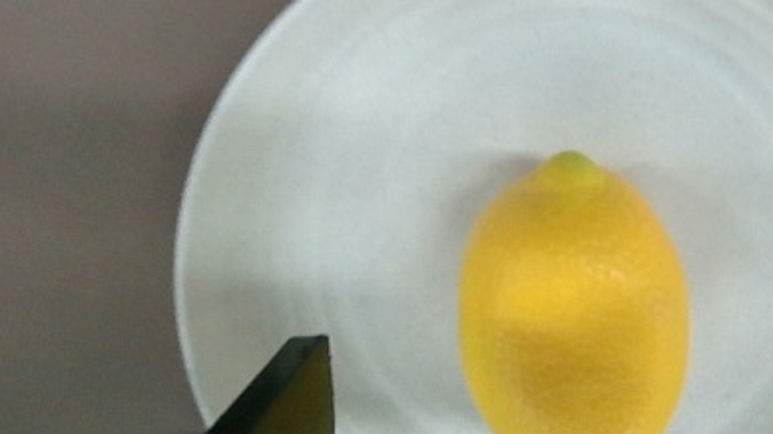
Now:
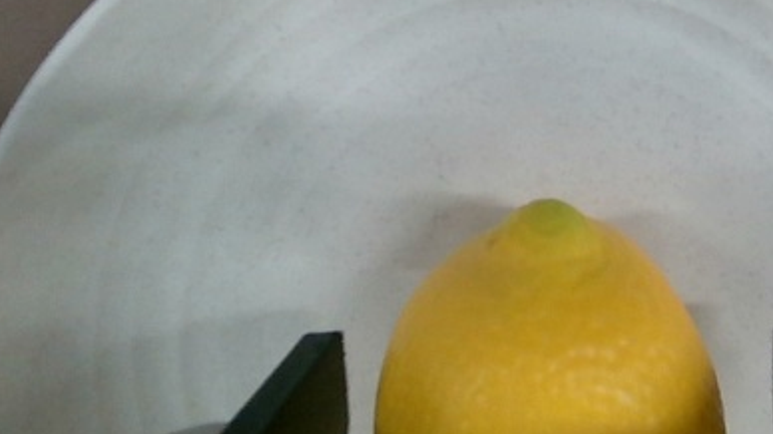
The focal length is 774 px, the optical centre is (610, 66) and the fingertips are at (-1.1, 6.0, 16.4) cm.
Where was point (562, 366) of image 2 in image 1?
[577, 250]
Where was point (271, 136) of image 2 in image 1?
[379, 111]
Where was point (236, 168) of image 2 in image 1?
[354, 134]
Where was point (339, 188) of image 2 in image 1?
[425, 146]
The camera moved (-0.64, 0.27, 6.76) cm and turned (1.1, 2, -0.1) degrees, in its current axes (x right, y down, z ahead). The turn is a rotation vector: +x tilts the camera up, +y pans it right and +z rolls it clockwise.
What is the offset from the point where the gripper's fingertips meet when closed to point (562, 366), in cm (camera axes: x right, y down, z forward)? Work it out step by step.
Same point in image 1: (577, 250)
Lens distortion: small
Corrected for the turn = (577, 250) rotated by (-1.1, -2, 0.1) degrees = (549, 266)
Shift in y = 266 - 366 = -100 px
Pixels from centre = 266 - 66 = 200 px
Depth = (focal length · move down - pixels from centre · move ahead) / shift = (774 · 0.27 - 200 · 6.76) / (-100) = (208.98 - 1352) / (-100) = -1143.02 / (-100) = 11.4 cm
Right of the camera = (x - centre x) · depth / focal length = (562 - 610) · 11.4 / 774 = -0.7 cm
Down from the camera = (y - centre y) · depth / focal length = (366 - 66) · 11.4 / 774 = 4.4 cm
Offset = (right, down, depth) - fingertips = (-0.7, 4.4, 11.4) - (-1.1, 6.0, 16.4) = (0.4, -1.6, -5.0) cm
If I closed now, would that point be between the fingertips? no
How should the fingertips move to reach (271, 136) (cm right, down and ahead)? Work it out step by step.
Same point in image 1: (379, 111)
Lens distortion: small
Corrected for the turn = (379, 111) rotated by (-1.1, -2, 0.1) degrees = (349, 126)
Shift in x = 349 - 271 = 78 px
Pixels from centre = 349 - 610 = -261 px
Depth = (focal length · move right - pixels from centre · move ahead) / shift = (774 · (-0.64) - (-261) · 6.76) / 78 = (-495.36 - (-1764.36)) / 78 = 1269 / 78 = 16.3 cm
Right of the camera = (x - centre x) · depth / focal length = (271 - 610) · 16.3 / 774 = -7.1 cm
Down from the camera = (y - centre y) · depth / focal length = (136 - 66) · 16.3 / 774 = 1.5 cm
Offset = (right, down, depth) - fingertips = (-7.1, 1.5, 16.3) - (-1.1, 6.0, 16.4) = (-6.0, -4.5, -0.1) cm
If I closed now, would that point be between the fingertips? no
